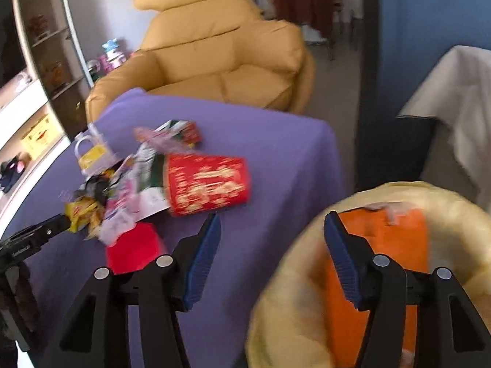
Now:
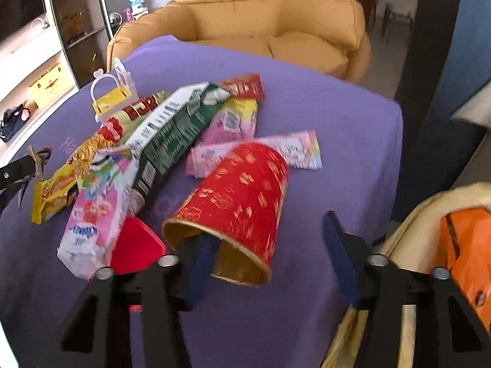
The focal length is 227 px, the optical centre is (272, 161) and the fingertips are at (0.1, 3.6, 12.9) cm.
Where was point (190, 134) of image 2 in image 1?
[149, 179]
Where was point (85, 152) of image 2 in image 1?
[76, 200]
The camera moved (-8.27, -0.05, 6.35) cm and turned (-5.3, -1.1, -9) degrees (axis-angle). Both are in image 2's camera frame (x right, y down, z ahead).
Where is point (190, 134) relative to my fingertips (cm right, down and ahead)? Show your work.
Match in image 1: (149, 179)
Lens distortion: too large to triangulate
Estimated depth ~ 21.0 cm
Right of the camera ~ -7.9 cm
Down from the camera ~ -2.6 cm
From the fingertips = (right, down, depth) - fingertips = (-7.9, -2.6, 21.0) - (0.1, 3.6, 12.9) = (-8.0, -6.2, 8.1) cm
Would closing now pinch that exact spot? no
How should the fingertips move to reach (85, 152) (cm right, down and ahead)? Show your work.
Match in image 1: (76, 200)
Lens distortion: too large to triangulate
Estimated depth ~ 16.3 cm
Right of the camera ~ -18.1 cm
Down from the camera ~ -0.9 cm
From the fingertips = (right, down, depth) - fingertips = (-18.1, -0.9, 16.3) - (0.1, 3.6, 12.9) = (-18.2, -4.5, 3.4) cm
Would closing now pinch that exact spot? no
